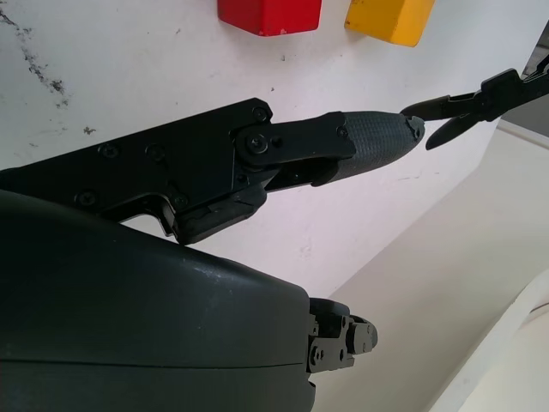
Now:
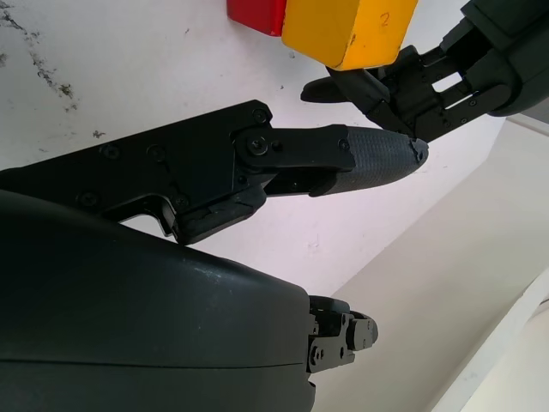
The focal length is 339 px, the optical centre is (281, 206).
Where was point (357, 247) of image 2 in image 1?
[350, 252]
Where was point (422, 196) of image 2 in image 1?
[415, 201]
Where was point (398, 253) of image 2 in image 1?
[391, 259]
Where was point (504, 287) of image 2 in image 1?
[497, 293]
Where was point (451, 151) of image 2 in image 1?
[443, 157]
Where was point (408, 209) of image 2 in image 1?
[401, 214]
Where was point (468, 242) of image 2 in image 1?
[461, 248]
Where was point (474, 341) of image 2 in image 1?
[467, 347]
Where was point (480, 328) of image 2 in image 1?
[473, 334]
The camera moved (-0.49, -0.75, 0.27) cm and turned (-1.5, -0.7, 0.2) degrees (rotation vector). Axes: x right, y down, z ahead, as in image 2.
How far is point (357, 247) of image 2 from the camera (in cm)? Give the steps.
In image 1: (350, 252)
Lens distortion: small
Corrected for the turn = (350, 252) rotated by (1.5, 0.7, -0.2) degrees = (354, 243)
Parallax in y = 243 − 247 = -4 px, too small to triangulate
Depth ≈ 63.1 cm
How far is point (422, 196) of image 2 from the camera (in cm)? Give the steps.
In image 1: (415, 201)
Lens distortion: small
Corrected for the turn = (415, 201) rotated by (1.5, 0.7, -0.2) degrees = (420, 192)
Parallax in y = 192 − 196 = -4 px, too small to triangulate
Depth ≈ 71.1 cm
